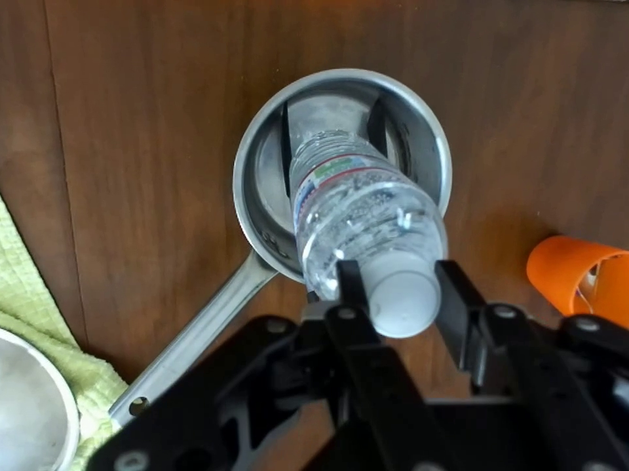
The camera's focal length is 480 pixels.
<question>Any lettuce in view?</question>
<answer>No.</answer>
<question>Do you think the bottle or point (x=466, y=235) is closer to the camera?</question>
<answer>Checking the bottle against point (x=466, y=235), the one with less depth is the bottle.</answer>
